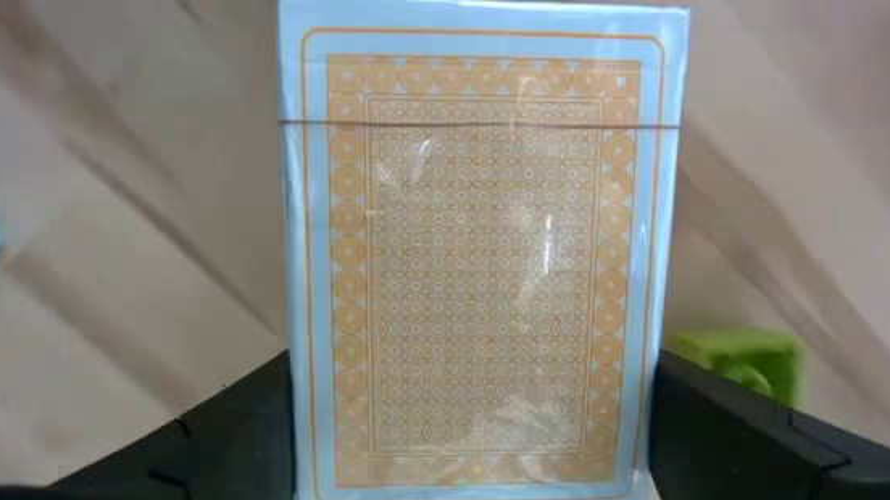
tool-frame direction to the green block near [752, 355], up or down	down
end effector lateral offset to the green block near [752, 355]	right by 8.9 cm
